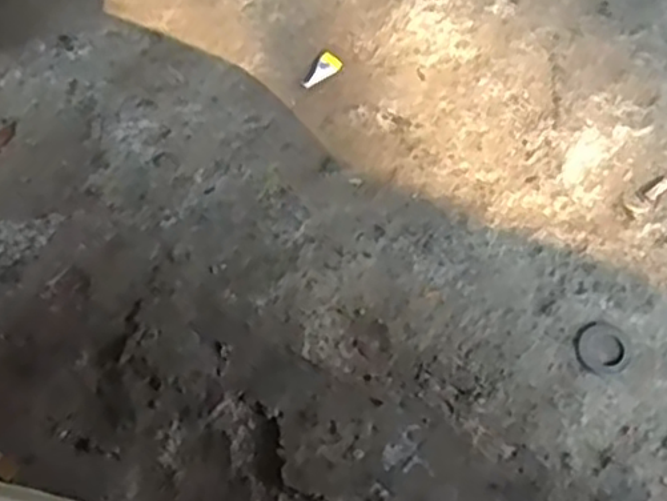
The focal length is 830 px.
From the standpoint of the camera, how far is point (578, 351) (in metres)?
0.676

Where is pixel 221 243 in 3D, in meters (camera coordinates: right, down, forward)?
(-0.103, -0.007, 0.767)

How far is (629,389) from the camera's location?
2.143ft

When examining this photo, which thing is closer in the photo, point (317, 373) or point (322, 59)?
point (317, 373)

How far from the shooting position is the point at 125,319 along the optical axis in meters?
0.723

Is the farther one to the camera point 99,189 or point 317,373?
point 99,189

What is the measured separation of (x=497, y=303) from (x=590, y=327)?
79 mm

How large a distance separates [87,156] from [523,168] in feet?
1.440

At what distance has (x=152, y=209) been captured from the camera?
0.797m

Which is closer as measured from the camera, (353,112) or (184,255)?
(184,255)

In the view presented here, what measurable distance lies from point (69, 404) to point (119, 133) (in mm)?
298

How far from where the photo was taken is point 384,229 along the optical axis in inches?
30.22

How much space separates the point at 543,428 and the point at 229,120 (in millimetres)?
451

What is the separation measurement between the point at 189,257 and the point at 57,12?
0.419m

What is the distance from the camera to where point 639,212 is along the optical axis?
2.478ft

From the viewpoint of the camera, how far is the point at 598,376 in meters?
0.663

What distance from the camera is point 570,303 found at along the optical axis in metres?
0.699

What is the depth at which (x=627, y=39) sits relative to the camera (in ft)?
2.877

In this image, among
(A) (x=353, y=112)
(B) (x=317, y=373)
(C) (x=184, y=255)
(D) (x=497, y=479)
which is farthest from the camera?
(A) (x=353, y=112)

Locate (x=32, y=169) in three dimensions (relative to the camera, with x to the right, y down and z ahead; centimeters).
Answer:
(-31.2, -8.3, 86.7)

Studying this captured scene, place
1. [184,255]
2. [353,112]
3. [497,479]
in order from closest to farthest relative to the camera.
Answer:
[497,479] → [184,255] → [353,112]

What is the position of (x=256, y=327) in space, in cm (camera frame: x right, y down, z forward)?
(-6.5, 6.5, 70.4)

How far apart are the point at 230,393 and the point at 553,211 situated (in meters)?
0.335
